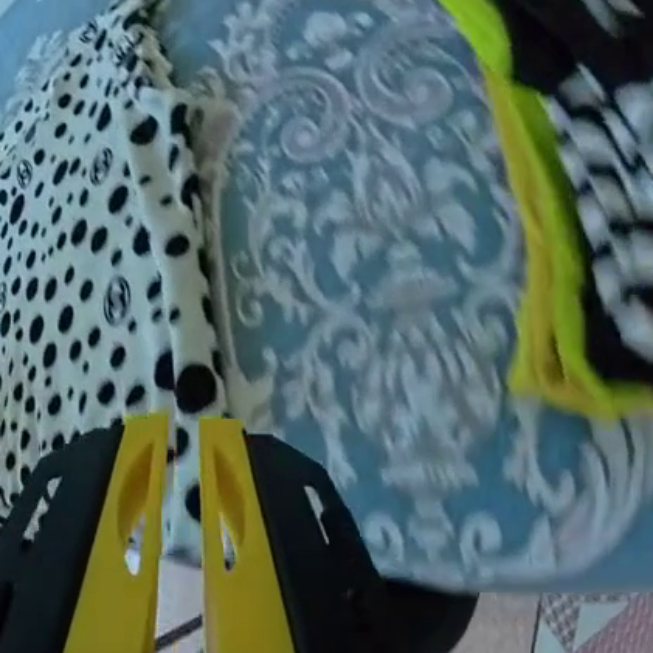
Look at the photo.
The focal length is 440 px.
From the surface at (70,301) to the surface at (512,216) it is 48 centimetres.
Looking through the camera, the surface at (427,301) is about 31 centimetres away.
The camera depth at the surface at (2,315) is 57 centimetres.
Between the surface at (512,216) and the surface at (69,65), the greater distance from the camera belongs to the surface at (69,65).
From the surface at (2,315) to the surface at (47,78) it is 48 centimetres.
In the real scene, the surface at (427,301) and the surface at (69,65) are separated by 69 centimetres, point to point.
In this photo, of the surface at (47,78) and the surface at (224,186), the one closer to the camera is the surface at (224,186).
